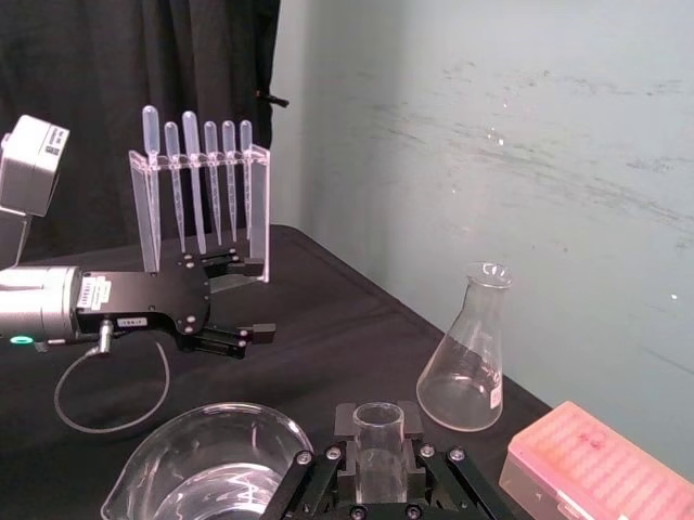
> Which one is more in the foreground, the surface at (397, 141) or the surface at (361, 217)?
the surface at (397, 141)
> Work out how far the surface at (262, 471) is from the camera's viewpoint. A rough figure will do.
27 cm
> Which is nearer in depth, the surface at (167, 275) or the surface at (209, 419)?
the surface at (209, 419)
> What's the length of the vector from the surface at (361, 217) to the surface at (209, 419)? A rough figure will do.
88 cm
